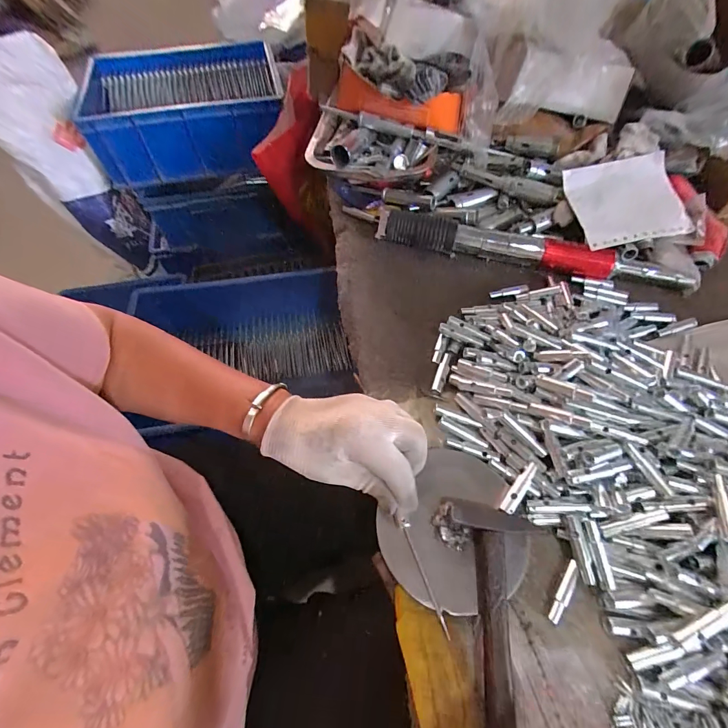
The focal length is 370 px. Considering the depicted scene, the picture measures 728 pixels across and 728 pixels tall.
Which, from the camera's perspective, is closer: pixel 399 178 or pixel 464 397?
pixel 464 397

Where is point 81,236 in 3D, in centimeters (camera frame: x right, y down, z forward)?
(-79.9, -36.2, 105.8)

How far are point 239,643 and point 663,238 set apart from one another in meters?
0.64

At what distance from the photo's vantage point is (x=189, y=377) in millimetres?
353

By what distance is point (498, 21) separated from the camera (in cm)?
45.8

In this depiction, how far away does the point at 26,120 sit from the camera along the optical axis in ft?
2.44

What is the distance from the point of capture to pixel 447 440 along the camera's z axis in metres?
0.36

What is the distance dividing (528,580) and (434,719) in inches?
4.64

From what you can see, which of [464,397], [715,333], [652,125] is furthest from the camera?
[652,125]

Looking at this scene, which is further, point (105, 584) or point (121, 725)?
point (105, 584)

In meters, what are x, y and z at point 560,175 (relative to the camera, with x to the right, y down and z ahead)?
(0.264, -0.252, 0.500)

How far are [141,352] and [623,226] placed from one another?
578mm

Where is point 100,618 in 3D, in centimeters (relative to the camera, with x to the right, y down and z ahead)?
(-15.0, 14.5, 21.2)

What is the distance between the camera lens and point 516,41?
1.612 ft

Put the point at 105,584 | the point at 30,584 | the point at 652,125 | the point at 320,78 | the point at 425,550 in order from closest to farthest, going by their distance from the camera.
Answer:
the point at 30,584 < the point at 105,584 < the point at 425,550 < the point at 652,125 < the point at 320,78

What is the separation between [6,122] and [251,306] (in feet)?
1.95

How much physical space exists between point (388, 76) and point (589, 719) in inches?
26.88

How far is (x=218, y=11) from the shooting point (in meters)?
1.26

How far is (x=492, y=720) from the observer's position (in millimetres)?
260

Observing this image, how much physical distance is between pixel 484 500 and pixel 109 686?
0.910 feet

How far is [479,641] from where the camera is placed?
0.924ft

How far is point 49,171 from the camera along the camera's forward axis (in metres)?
0.80

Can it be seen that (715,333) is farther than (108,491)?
Yes
